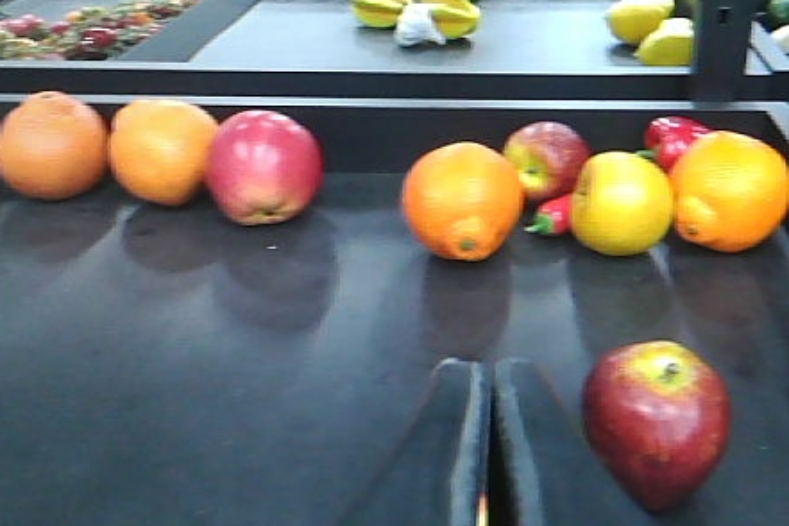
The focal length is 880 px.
open gripper how much for the round dark red apple at [265, 158]? Use inches. A rough figure will do. Digits only.
4
